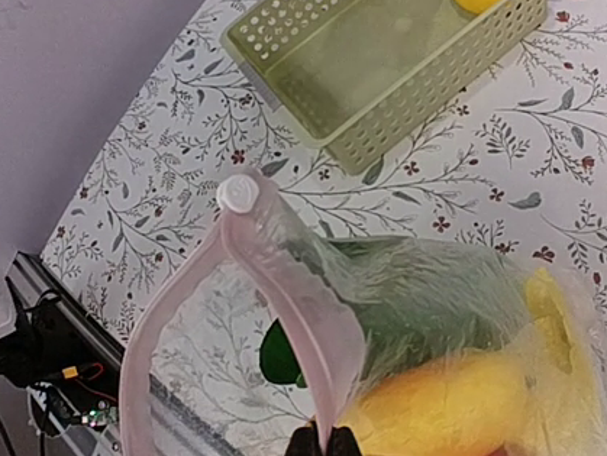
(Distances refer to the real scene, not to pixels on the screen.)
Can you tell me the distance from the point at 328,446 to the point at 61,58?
0.669 metres

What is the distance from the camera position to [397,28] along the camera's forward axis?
50.2cm

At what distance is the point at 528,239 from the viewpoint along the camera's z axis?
0.378 m

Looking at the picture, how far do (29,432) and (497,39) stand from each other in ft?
2.288

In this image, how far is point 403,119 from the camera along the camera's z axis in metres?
0.426

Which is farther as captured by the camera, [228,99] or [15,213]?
[15,213]

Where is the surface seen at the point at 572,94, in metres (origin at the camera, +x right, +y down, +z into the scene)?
(0.249, -0.120, 0.398)

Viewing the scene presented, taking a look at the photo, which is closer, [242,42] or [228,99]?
[242,42]

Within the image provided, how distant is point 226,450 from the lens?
423mm

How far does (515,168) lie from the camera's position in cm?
40.2

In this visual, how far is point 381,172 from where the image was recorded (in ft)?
1.497

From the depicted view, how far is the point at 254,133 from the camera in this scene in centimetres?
53.8

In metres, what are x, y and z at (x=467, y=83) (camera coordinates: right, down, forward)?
(0.156, -0.137, 0.439)

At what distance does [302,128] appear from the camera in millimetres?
437

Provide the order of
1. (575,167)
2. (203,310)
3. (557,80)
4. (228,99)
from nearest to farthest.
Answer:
(575,167) → (557,80) → (203,310) → (228,99)

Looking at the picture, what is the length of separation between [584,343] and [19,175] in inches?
27.33

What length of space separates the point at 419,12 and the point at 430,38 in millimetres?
44

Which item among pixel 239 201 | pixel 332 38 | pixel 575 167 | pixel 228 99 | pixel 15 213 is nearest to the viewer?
pixel 239 201

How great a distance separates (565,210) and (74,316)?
537 millimetres

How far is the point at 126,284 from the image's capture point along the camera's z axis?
542 millimetres

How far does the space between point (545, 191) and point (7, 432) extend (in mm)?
697

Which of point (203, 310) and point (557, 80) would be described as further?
point (203, 310)

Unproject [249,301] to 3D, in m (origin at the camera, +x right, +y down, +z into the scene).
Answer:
(-0.051, 0.071, 0.467)
